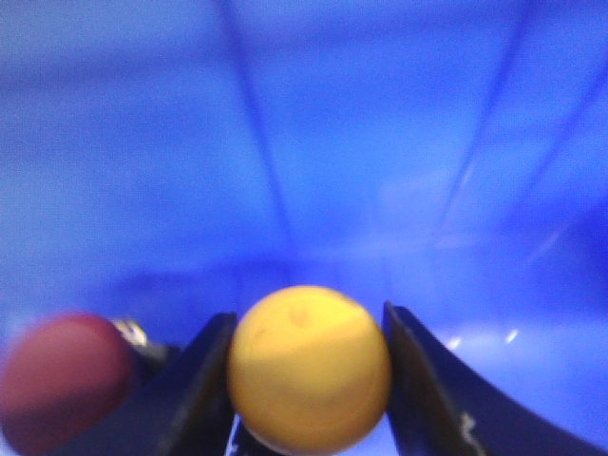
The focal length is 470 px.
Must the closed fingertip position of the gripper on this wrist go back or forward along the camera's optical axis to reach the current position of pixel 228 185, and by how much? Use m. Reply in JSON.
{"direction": "forward", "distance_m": 0.043}

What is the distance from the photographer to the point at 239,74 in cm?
11.6

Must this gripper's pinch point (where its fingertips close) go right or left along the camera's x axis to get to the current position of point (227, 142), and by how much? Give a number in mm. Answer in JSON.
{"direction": "left", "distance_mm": 25}

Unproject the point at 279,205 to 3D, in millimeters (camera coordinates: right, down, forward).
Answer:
(-8, -4, 175)

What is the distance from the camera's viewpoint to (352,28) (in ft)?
0.353

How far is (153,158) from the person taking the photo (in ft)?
0.462

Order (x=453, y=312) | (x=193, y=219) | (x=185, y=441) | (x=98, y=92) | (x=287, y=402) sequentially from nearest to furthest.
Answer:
(x=185, y=441)
(x=287, y=402)
(x=98, y=92)
(x=193, y=219)
(x=453, y=312)

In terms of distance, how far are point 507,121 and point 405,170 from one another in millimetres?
35

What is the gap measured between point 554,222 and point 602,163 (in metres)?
0.041

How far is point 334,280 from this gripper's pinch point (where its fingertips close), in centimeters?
9.1

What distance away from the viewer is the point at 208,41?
0.347 feet

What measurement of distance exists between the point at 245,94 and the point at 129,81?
0.028 metres

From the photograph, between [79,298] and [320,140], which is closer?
[320,140]

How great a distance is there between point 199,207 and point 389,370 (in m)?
0.096

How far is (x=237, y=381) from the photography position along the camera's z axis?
0.309 ft

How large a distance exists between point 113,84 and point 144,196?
52 millimetres

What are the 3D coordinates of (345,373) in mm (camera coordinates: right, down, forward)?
(9, 32, 95)

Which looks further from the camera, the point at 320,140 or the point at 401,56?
the point at 320,140

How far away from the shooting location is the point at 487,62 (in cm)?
12.2

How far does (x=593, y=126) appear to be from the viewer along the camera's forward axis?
153 millimetres

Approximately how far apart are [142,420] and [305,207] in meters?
0.115

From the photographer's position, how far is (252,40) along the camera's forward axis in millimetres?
107

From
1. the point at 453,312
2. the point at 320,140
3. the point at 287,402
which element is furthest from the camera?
the point at 453,312

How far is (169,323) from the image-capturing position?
0.204 m

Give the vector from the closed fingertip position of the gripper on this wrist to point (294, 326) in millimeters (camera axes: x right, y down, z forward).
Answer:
(-4, -9, -17)

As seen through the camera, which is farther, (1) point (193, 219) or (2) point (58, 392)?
(1) point (193, 219)

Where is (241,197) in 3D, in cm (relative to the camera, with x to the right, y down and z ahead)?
(-2.1, -0.7, 16.6)
